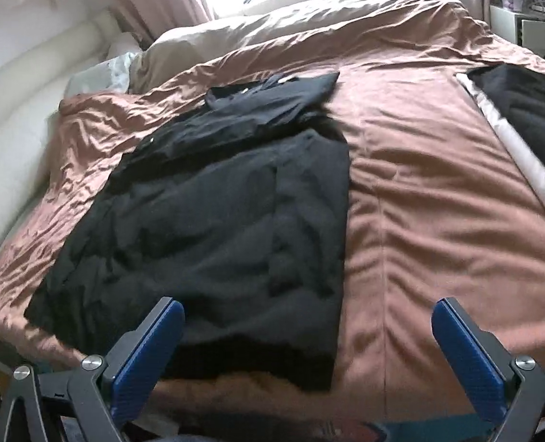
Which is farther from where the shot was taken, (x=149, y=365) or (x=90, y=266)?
(x=90, y=266)

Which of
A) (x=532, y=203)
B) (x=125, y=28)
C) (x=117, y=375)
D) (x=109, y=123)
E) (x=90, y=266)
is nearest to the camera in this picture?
(x=117, y=375)

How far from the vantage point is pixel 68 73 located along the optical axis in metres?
1.28

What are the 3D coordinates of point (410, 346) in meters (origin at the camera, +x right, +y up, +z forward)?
(0.111, -0.104, 0.212)

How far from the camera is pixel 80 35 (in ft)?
4.42

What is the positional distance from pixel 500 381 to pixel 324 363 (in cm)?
18.9

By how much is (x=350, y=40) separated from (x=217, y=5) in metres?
1.24

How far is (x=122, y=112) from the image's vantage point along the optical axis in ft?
3.57

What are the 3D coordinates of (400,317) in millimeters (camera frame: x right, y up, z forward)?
(109, -84, 234)

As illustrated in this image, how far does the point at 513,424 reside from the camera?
0.129 ft

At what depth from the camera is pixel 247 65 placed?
2.996ft

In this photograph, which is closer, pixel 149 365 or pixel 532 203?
pixel 149 365

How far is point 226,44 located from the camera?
1.12 meters

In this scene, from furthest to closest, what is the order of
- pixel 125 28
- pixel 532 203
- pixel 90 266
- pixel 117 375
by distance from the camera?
pixel 125 28 > pixel 90 266 > pixel 532 203 > pixel 117 375

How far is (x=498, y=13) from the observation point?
0.89 metres

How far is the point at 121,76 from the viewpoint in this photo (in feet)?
4.22

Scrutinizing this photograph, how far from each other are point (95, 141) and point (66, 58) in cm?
84.0

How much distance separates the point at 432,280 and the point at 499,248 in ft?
0.26

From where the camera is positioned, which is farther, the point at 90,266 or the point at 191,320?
the point at 90,266

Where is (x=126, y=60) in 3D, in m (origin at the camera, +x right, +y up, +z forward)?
(-0.809, 0.854, 1.316)

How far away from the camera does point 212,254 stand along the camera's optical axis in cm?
36.5

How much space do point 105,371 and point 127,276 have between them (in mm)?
380

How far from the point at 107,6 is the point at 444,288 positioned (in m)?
2.32
